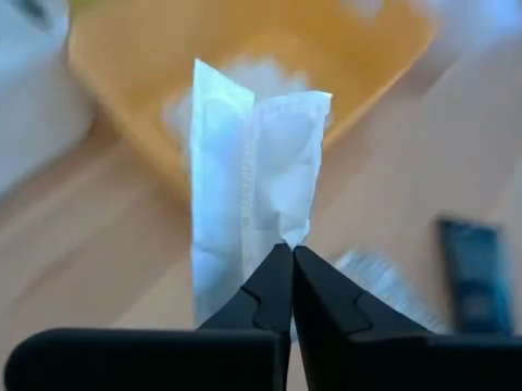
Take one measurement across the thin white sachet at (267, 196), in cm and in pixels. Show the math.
True span ~ 3.8 cm
Opposite edges: (193, 192), (312, 199)
Span in pixels = sqrt((312 - 193)**2 + (199 - 192)**2) = 119 px
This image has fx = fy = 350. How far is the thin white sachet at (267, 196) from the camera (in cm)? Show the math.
Distance from the camera = focal length * true span / span in pixels = 350 * 3.8 / 119 = 11.2 cm
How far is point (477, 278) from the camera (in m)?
0.222
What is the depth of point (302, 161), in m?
0.111
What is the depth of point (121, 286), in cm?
20.9
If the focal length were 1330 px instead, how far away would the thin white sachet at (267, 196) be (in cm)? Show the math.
Distance from the camera = focal length * true span / span in pixels = 1330 * 3.8 / 119 = 42.5 cm
